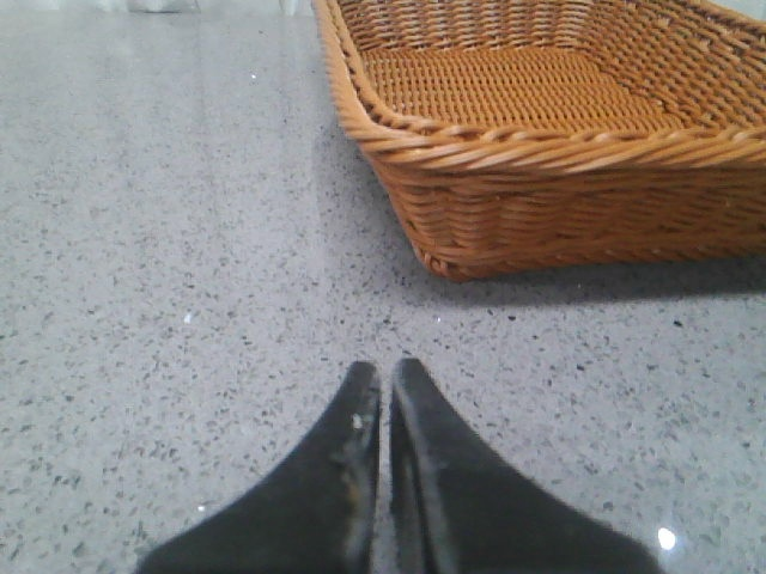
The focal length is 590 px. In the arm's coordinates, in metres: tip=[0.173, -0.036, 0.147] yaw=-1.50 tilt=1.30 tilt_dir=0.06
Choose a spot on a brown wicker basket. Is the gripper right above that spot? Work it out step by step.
Brown wicker basket: at (533, 132)
Going straight down, the gripper lands at: (368, 543)
Error right in the picture ≈ 0.042 m
Error up in the picture ≈ 0.087 m
Picture right, in the arm's axes = (cos(yaw), sin(yaw)) = (cos(-1.50), sin(-1.50)) = (0.071, -0.997)
Picture up, in the arm's axes = (-sin(yaw), cos(yaw)) = (0.997, 0.071)
Move = error right × picture right + error up × picture up = 0.042 × (0.071, -0.997) + 0.087 × (0.997, 0.071) = (0.090, -0.036) m
Target = tip + move = (0.173, -0.036) + (0.090, -0.036) = (0.263, -0.072) m
Distance to move = √(0.090² + (-0.036)²) = 0.097 m
Lined up (within 0.02 m)? 0.097 ≥ 0.02, so no
